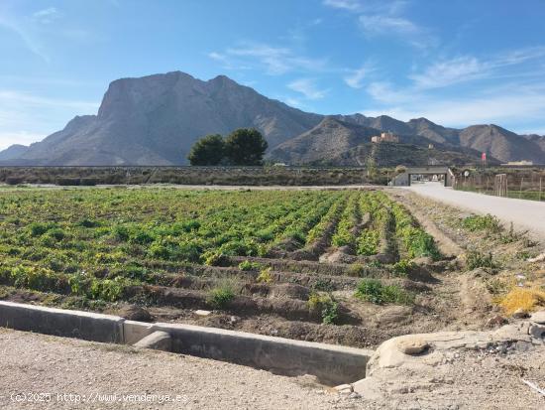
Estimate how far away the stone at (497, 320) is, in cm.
658.6
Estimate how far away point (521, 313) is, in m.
6.50
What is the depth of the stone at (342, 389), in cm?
480.1
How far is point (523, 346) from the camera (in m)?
5.33
